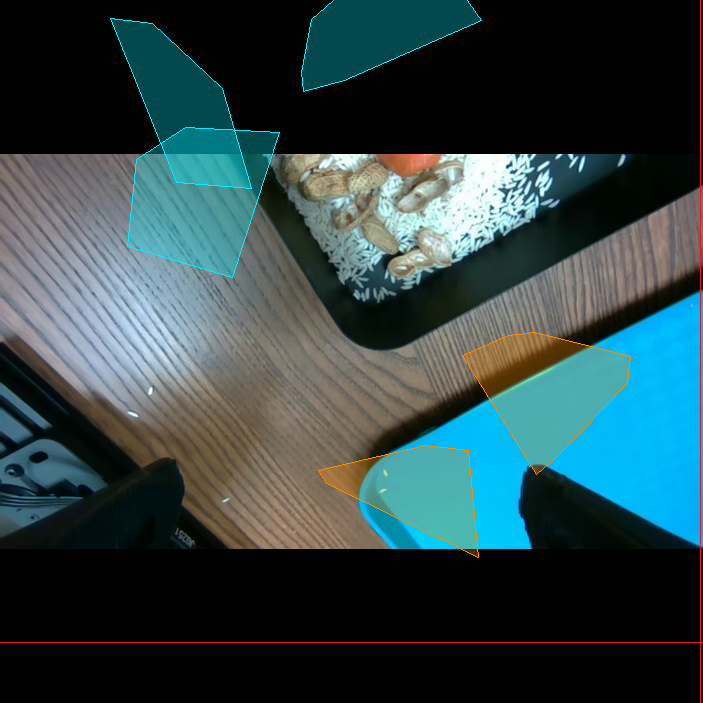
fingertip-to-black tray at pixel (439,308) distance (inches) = 4.3
